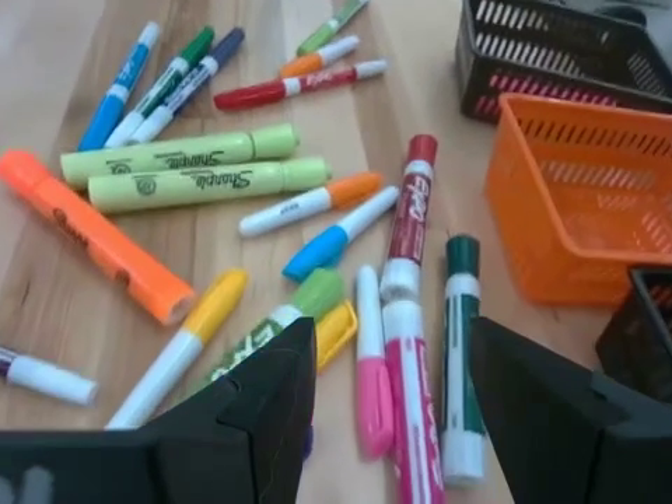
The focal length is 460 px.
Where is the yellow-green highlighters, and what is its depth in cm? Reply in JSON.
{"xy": [202, 185], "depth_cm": 22.5}
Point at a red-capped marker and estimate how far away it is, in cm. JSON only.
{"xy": [410, 210], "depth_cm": 23.8}
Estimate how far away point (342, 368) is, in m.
0.196
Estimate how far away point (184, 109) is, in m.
0.277
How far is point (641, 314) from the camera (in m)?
0.184
